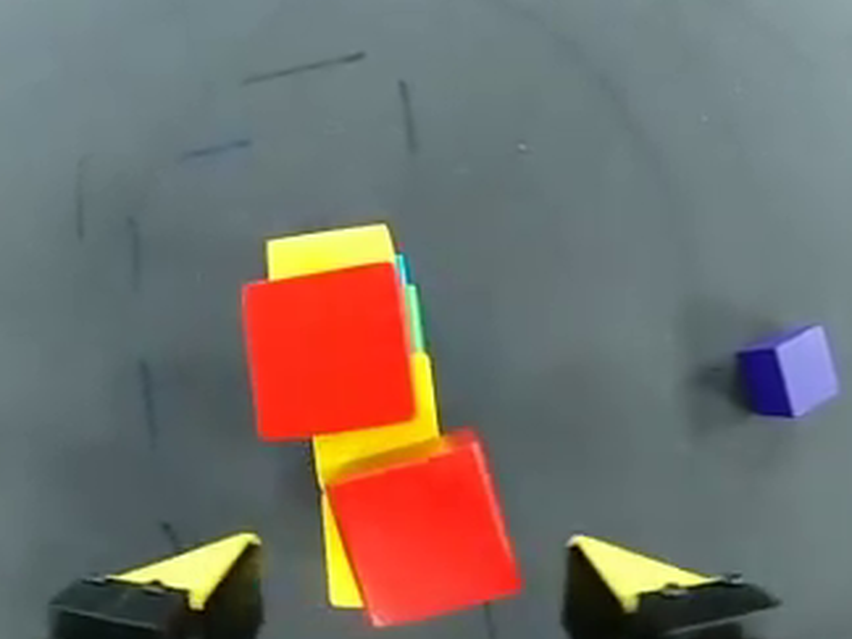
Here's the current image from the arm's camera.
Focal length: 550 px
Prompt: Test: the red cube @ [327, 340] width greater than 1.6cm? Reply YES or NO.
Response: YES.

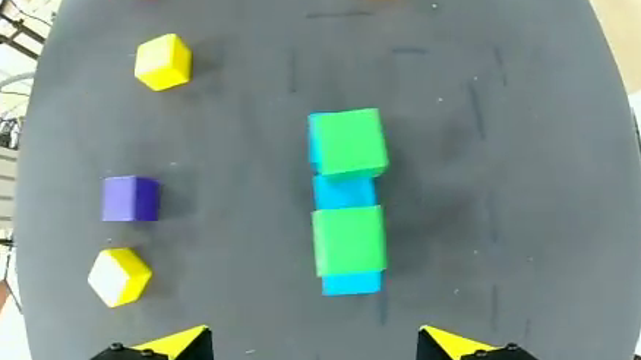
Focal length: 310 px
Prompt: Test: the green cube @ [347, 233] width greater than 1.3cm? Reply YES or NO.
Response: YES.

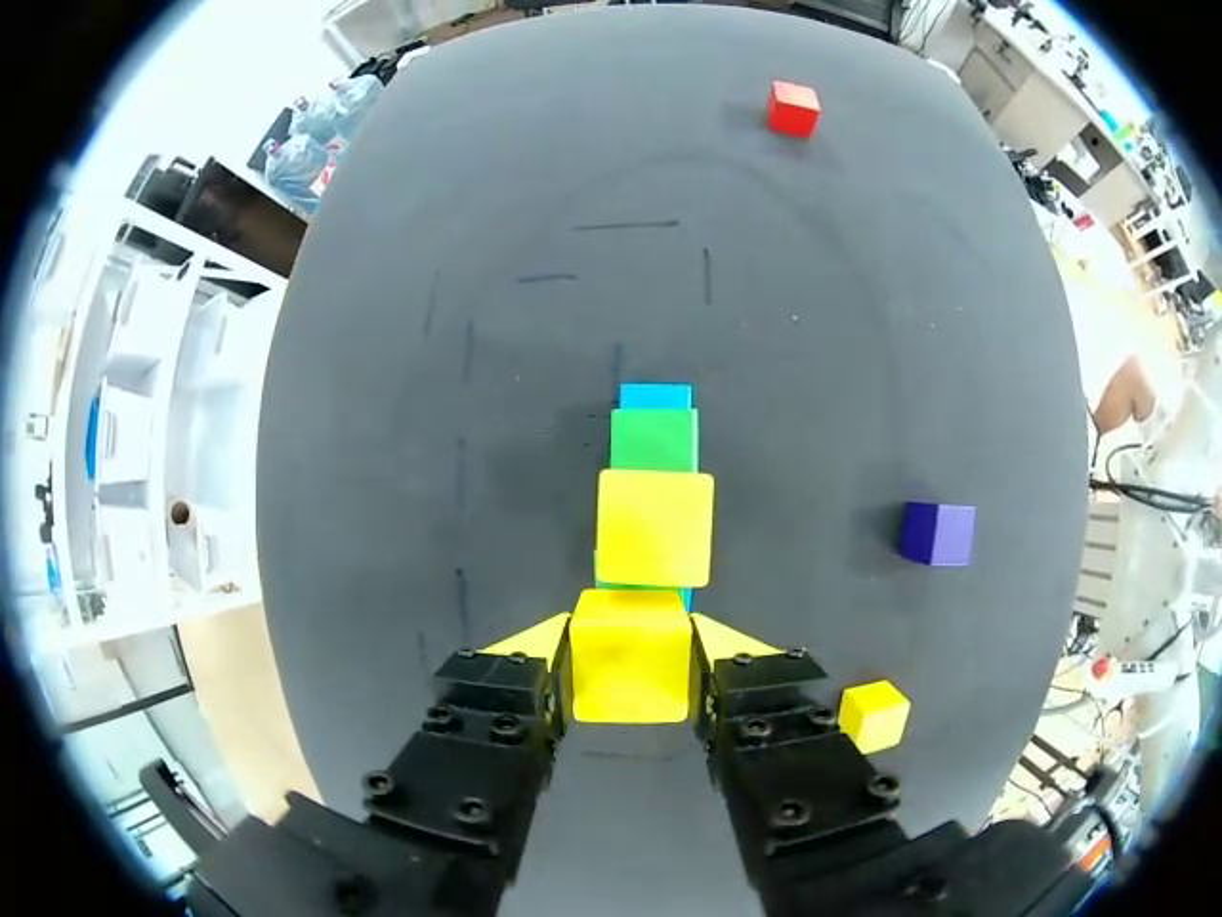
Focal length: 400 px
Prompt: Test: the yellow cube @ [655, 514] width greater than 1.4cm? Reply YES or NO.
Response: YES.

